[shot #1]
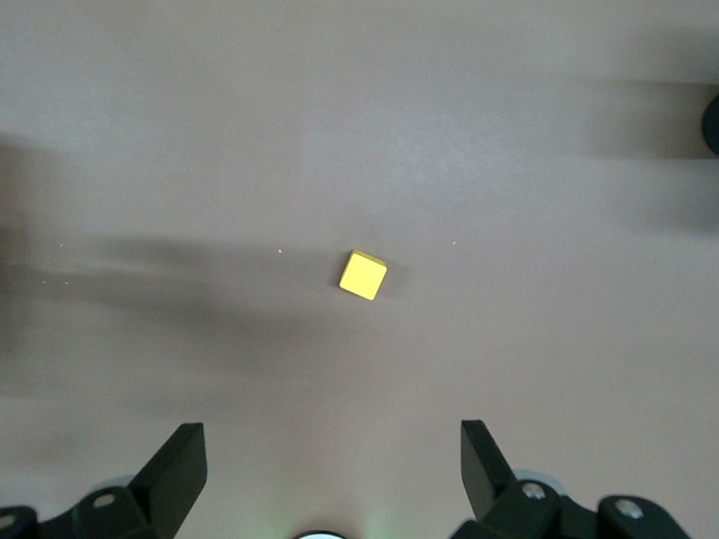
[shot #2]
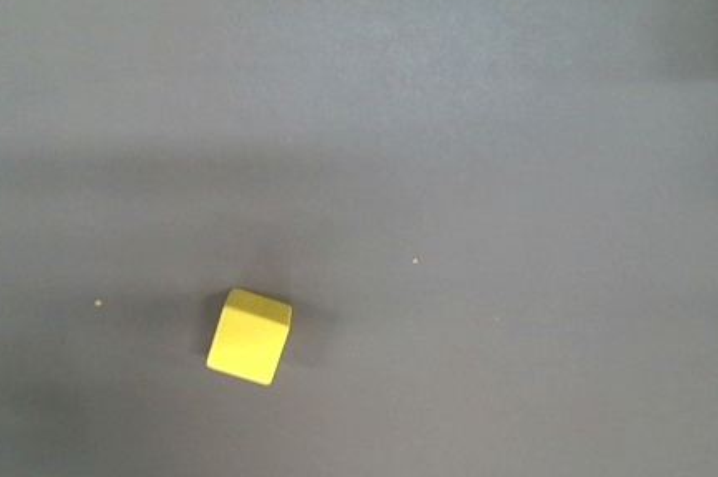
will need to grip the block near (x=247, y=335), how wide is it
52 millimeters.
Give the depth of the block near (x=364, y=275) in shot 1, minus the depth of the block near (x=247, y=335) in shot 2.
114 millimeters.
